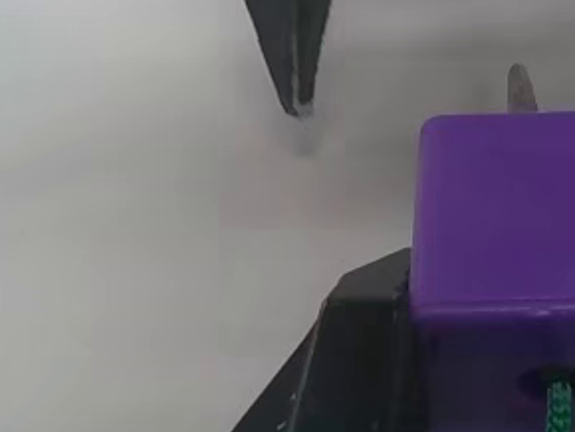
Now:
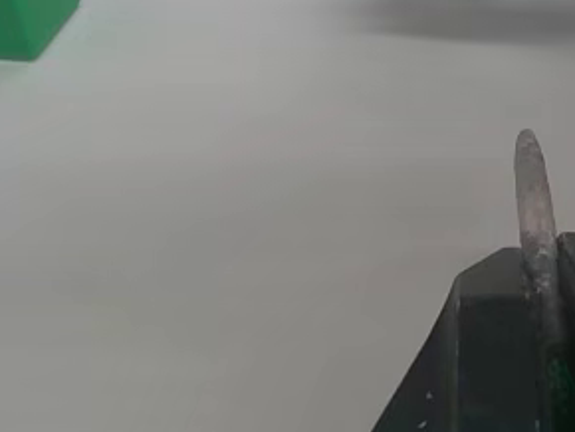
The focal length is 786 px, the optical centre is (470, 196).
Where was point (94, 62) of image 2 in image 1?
out of view
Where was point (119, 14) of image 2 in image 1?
out of view
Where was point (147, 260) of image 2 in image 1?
out of view
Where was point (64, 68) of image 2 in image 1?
out of view
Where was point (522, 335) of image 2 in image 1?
on the gripper
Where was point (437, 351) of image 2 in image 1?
on the gripper
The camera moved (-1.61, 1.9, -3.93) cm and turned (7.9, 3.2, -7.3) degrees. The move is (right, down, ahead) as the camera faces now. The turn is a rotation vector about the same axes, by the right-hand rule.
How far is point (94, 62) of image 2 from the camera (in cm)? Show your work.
Same point in image 1: out of view, so can't triangulate
Depth ≈ 18.0 cm
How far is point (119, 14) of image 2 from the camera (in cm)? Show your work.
Same point in image 1: out of view, so can't triangulate
Depth ≈ 19.8 cm
